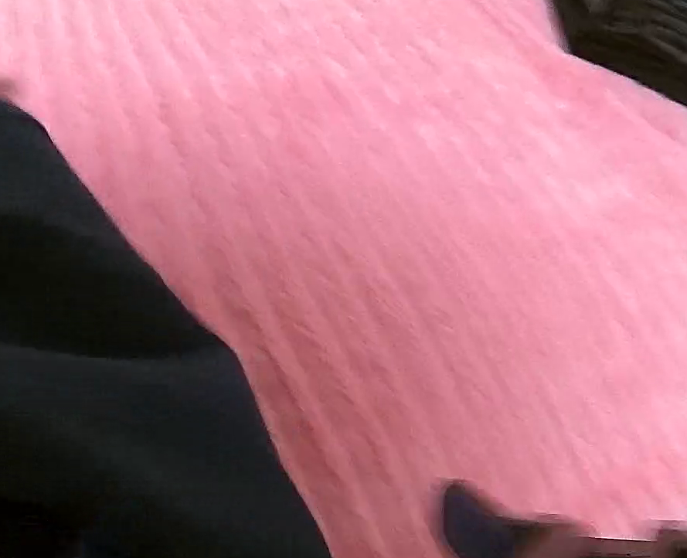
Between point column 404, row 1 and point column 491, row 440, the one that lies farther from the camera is point column 404, row 1.
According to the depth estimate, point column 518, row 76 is 36 cm from the camera.
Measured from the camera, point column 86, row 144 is 26 cm away.
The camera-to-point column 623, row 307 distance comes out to 28 cm.
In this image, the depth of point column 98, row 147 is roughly 26 cm.
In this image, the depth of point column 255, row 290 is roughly 24 cm.
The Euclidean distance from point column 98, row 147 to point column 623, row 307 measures 27 cm.
